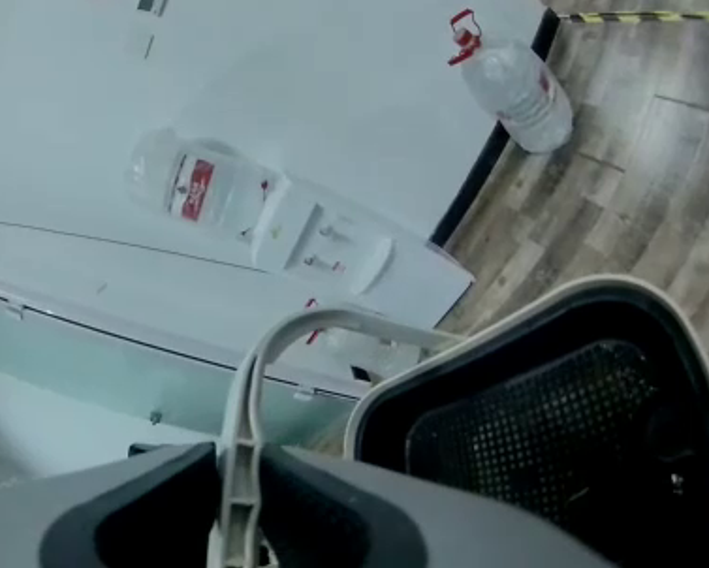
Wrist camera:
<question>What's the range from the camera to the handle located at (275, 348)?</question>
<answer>about 11.0 centimetres</answer>
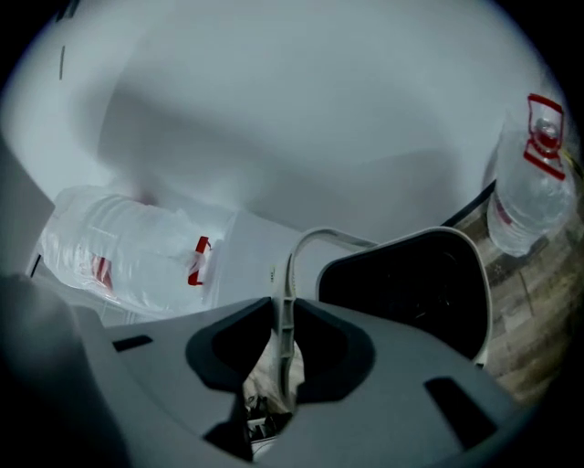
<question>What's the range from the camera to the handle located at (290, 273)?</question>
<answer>about 10.7 centimetres</answer>
